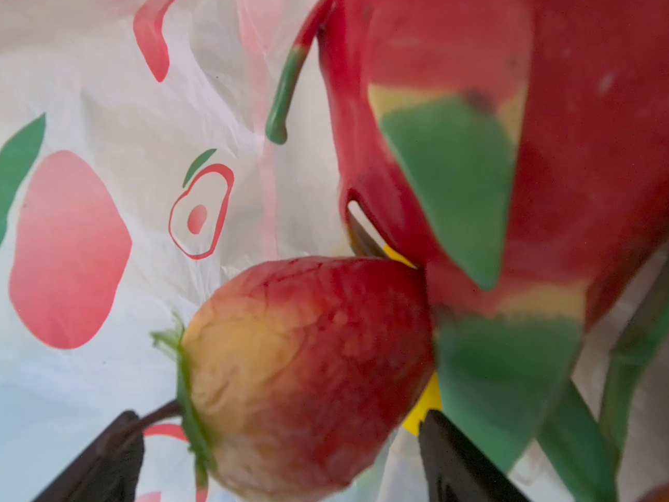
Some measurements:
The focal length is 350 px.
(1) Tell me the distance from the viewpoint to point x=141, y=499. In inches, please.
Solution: 8.1 in.
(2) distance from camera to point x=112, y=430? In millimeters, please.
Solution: 78 mm.
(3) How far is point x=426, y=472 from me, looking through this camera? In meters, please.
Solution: 0.105 m.
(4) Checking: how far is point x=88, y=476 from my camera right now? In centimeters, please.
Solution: 6.6 cm.
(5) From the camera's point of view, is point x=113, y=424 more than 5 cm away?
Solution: Yes.
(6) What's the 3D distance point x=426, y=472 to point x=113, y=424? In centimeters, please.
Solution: 8.4 cm.
